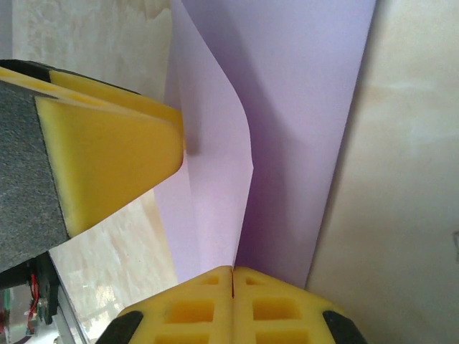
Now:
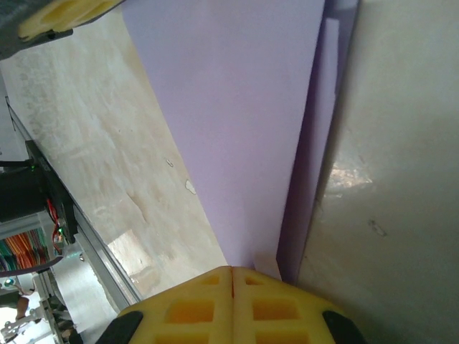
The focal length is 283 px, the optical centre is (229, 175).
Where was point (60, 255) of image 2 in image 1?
[31, 334]
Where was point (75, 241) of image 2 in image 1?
[52, 322]
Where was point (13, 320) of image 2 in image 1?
out of view
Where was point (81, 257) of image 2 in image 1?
[55, 342]
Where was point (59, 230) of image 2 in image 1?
[37, 307]
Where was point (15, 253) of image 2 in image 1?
out of view
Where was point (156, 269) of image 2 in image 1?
out of view
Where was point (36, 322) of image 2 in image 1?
out of view
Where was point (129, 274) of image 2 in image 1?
out of view
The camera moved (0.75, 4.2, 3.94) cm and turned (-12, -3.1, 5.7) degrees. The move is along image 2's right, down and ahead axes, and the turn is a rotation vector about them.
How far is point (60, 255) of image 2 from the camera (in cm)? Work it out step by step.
In image 1: (31, 334)
Lens distortion: small
With the camera's turn undone = (31, 334) rotated by (12, 3.1, -5.7) degrees = (81, 275)
Disparity in x = 81 - 60 = 21 px
Pixels from centre = 81 - 229 = -148 px
Depth = (focal length × move right - pixels from centre × move ahead) / disparity = (283 × 0.75 - (-148) × 3.94) / 21 = (212.25 - (-583.12)) / 21 = 795.37 / 21 = 37.9 cm
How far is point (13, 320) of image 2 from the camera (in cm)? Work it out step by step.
In image 1: out of view, so can't triangulate
Depth by eye ≈ 305.2 cm
